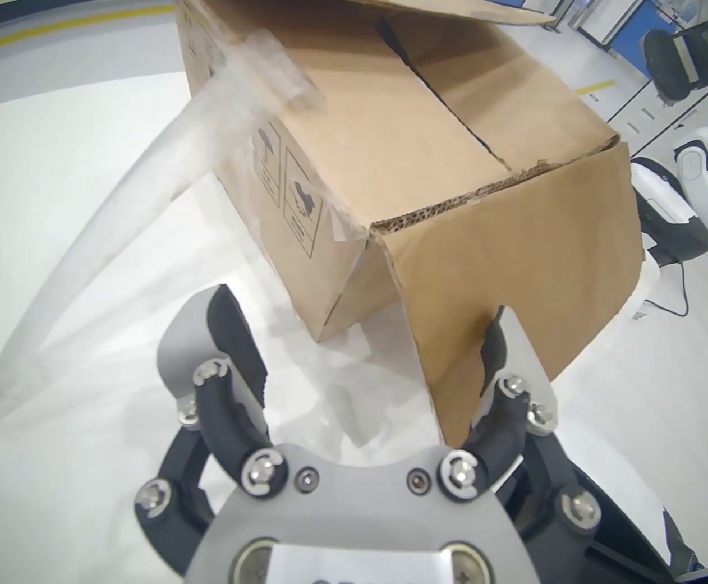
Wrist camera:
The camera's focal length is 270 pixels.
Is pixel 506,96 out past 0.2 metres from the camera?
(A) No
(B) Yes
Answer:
B
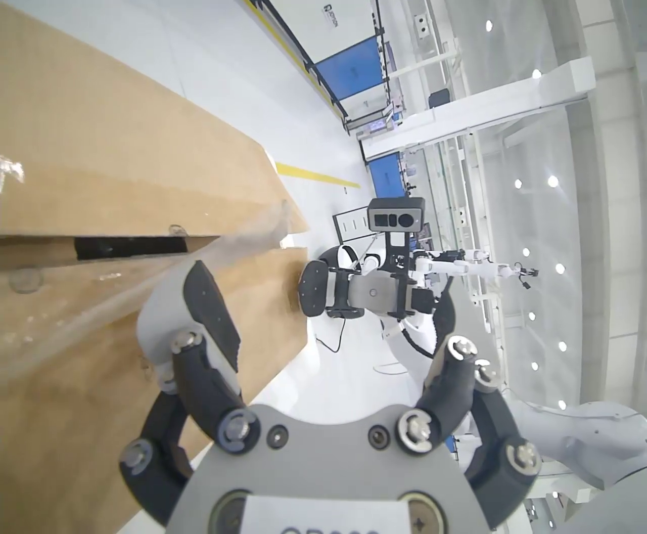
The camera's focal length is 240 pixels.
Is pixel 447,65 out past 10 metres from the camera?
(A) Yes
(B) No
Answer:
B
